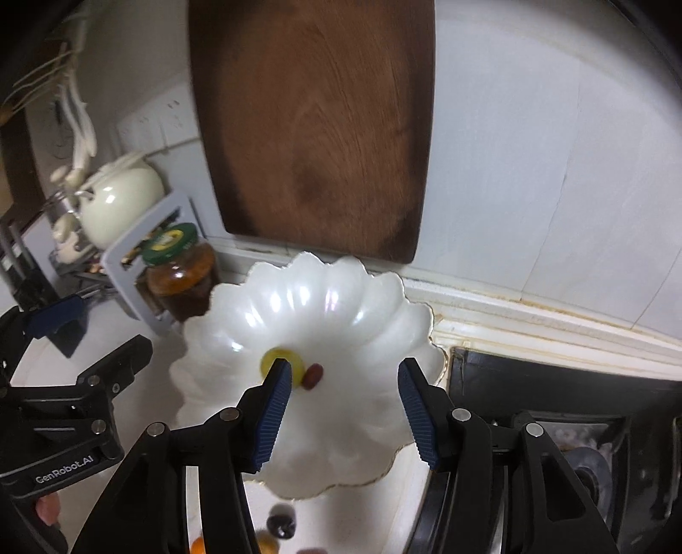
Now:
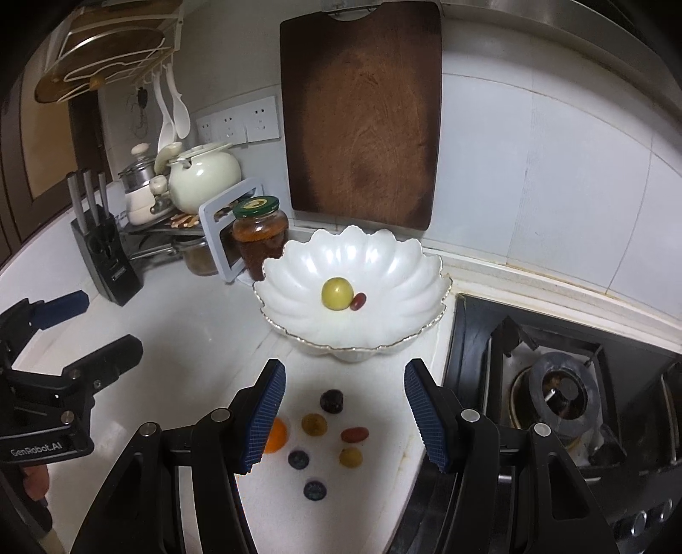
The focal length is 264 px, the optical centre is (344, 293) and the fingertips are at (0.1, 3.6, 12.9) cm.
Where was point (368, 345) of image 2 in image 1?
[325, 453]
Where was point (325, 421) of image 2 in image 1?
[276, 541]
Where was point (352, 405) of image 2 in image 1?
[307, 527]
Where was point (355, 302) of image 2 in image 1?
[308, 378]
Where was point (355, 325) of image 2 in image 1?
[309, 416]
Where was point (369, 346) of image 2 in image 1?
[326, 458]
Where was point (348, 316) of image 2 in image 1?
[299, 401]
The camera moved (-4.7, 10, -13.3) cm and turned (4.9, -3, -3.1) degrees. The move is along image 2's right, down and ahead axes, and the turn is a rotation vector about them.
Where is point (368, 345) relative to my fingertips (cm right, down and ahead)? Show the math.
In image 1: (325, 453)
Lens distortion: too large to triangulate
Depth by eye: about 34.9 cm
Right of the camera = (x - centre x) * depth / focal length = (368 - 344) * 34.9 / 264 = 3.2 cm
Down from the camera = (y - centre y) * depth / focal length = (345 - 293) * 34.9 / 264 = 6.9 cm
From the fingertips = (right, down, depth) - fingertips = (3.2, 6.9, 34.9) - (0.1, 3.6, 12.9) = (3.1, 3.3, 22.0) cm
Between the fingers? no
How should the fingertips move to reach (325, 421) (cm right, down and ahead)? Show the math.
In image 1: (276, 541)
Lens distortion: too large to triangulate
Depth by eye: about 26.4 cm
Right of the camera: about -2.1 cm
Down from the camera: about 14.0 cm
From the fingertips = (right, down, depth) - fingertips = (-2.1, 14.0, 26.4) - (0.1, 3.6, 12.9) = (-2.2, 10.4, 13.5) cm
Between the fingers? no
